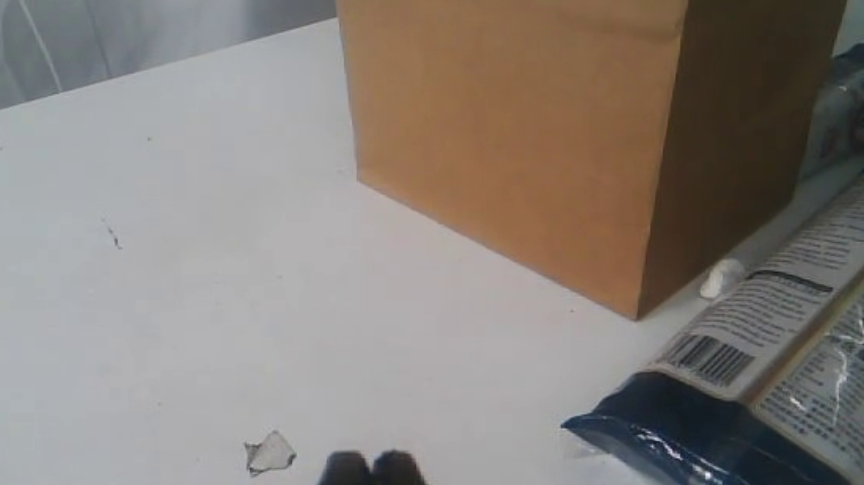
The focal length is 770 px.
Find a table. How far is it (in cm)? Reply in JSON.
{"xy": [95, 353], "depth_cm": 38.7}
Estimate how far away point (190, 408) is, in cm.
34.8
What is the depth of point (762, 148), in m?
0.362
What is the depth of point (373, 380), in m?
0.348
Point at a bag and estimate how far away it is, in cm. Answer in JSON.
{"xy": [567, 102], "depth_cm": 32.4}
